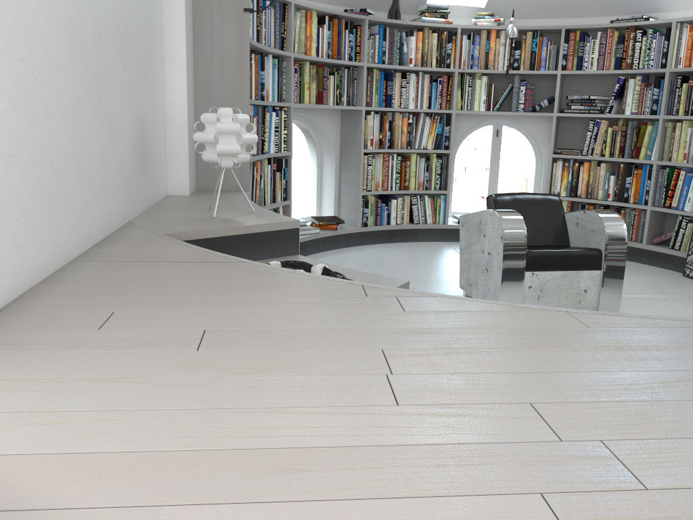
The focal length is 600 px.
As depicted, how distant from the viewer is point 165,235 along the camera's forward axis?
245 cm

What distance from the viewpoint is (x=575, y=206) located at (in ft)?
19.4

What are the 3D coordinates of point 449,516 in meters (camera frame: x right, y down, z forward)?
(0.13, 0.35, 0.77)

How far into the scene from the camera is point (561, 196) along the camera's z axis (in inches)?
224

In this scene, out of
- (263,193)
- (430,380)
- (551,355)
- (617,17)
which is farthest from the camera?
(617,17)

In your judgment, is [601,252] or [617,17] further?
[617,17]

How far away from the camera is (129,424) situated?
975 mm

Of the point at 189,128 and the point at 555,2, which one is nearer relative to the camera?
the point at 189,128

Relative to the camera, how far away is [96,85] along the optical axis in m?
2.26

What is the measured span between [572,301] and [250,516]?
10.8 ft

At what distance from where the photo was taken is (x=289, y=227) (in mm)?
2888

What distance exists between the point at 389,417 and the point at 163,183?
2.80m

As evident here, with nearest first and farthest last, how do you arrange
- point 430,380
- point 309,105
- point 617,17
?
point 430,380, point 309,105, point 617,17

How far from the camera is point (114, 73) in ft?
8.18

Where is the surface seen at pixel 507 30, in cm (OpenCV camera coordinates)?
(142, -186, 528)

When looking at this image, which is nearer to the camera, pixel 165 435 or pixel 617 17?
pixel 165 435

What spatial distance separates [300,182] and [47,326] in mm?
25772

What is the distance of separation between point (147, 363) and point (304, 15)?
411 centimetres

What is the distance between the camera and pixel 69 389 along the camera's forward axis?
1089 mm

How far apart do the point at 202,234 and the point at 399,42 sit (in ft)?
11.7

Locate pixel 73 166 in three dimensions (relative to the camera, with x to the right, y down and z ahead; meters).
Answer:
(-0.92, -0.26, 2.02)

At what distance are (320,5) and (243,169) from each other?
7.23 feet

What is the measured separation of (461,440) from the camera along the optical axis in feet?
3.14
